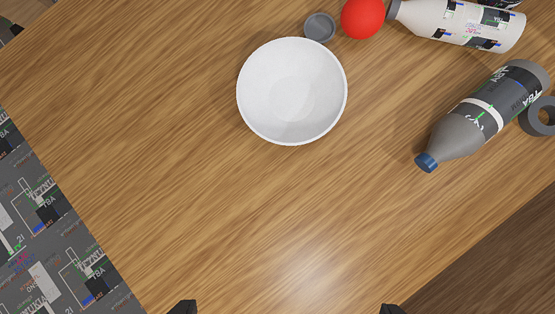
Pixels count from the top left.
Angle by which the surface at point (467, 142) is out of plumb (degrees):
60
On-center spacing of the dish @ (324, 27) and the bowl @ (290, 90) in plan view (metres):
0.13
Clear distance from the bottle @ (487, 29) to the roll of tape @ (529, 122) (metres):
0.08
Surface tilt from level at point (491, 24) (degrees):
21
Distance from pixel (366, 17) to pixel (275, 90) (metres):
0.17
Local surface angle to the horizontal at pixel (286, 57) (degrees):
42
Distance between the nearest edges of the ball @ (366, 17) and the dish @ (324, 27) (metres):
0.01
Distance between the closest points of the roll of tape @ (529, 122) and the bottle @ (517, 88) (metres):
0.01
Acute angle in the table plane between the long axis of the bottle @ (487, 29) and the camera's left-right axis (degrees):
16
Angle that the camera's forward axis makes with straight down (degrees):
6
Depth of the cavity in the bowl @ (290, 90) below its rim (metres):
0.04
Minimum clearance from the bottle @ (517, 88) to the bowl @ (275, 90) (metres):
0.13
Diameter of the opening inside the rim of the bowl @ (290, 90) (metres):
0.16
